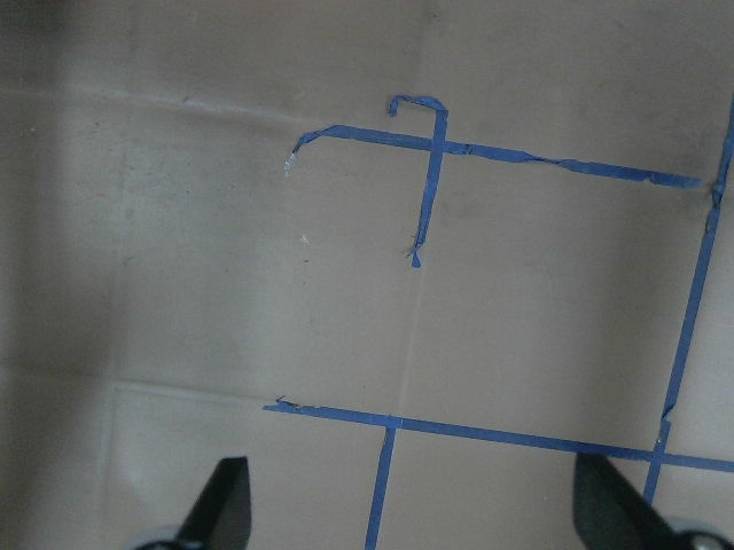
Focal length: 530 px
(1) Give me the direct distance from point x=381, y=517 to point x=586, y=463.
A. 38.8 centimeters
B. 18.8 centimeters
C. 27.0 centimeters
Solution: A
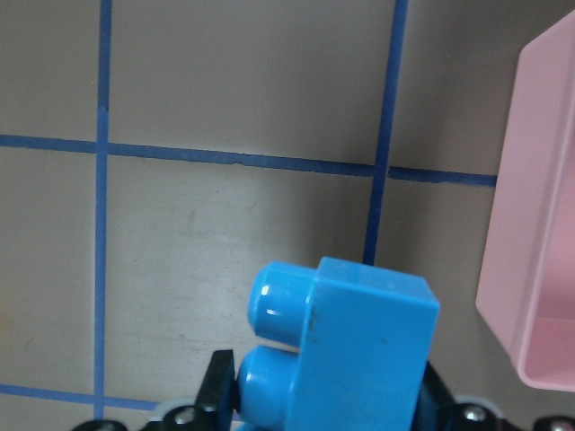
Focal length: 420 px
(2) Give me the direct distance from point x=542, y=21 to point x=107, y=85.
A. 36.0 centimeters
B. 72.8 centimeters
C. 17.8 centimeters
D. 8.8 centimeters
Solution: A
